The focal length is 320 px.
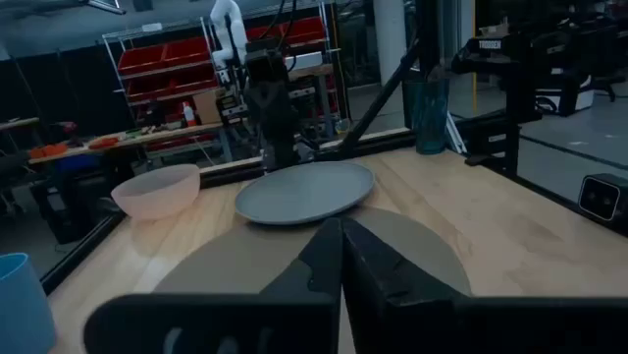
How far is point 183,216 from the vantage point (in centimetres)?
62.5

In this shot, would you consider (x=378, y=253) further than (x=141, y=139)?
No

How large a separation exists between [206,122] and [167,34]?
2.29 metres

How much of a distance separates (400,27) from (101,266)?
5209mm

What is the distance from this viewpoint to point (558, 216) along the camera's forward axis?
41.1cm

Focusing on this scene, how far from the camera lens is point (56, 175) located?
8.800 feet

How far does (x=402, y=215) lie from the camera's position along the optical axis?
1.555 ft

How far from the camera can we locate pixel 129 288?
0.43 metres

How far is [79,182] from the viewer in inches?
103.13

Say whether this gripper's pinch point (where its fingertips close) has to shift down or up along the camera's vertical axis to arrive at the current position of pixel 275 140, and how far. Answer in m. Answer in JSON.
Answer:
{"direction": "up", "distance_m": 0.111}

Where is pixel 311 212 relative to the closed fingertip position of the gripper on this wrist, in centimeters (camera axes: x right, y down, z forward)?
(-1.8, 3.6, 43.2)

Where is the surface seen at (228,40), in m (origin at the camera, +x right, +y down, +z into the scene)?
(-0.710, -1.122, 2.553)

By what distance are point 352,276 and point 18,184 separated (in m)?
4.33

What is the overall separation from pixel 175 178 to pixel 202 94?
2123 millimetres

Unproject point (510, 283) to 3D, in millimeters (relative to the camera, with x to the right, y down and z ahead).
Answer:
(199, 106, 322)

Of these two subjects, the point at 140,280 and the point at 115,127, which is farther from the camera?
the point at 115,127

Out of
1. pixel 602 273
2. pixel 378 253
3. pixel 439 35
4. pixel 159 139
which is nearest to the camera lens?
pixel 378 253

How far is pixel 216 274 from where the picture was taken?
0.42 meters

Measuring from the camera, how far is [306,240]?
1.518 ft

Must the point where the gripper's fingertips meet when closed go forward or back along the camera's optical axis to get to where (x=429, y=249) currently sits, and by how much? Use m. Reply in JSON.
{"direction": "forward", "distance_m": 0.285}

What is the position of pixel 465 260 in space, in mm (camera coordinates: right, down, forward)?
(174, 93, 367)

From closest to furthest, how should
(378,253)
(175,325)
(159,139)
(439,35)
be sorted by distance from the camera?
(175,325), (378,253), (439,35), (159,139)

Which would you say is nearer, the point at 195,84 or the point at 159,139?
the point at 159,139

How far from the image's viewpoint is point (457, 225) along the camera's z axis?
0.43m

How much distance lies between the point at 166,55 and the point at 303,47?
5.657 feet

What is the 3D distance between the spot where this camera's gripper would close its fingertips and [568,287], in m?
0.32

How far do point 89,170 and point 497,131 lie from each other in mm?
3104
